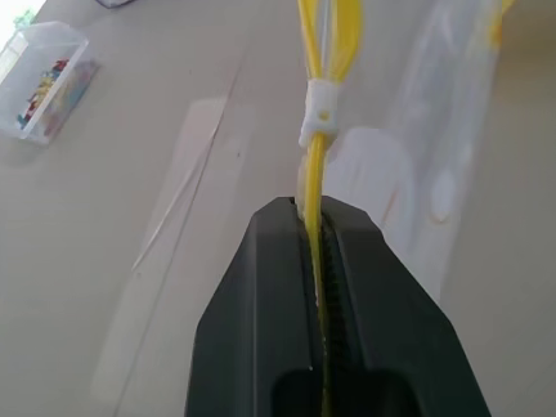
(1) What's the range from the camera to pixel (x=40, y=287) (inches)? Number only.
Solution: 12.3
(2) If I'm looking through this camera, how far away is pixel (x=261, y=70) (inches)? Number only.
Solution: 11.5
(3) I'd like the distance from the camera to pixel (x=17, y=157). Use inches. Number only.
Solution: 16.9
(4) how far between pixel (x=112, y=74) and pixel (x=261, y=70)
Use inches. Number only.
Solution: 6.7
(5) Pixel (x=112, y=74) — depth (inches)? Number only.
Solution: 15.9
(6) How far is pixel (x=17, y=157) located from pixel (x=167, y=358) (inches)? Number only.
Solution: 11.4
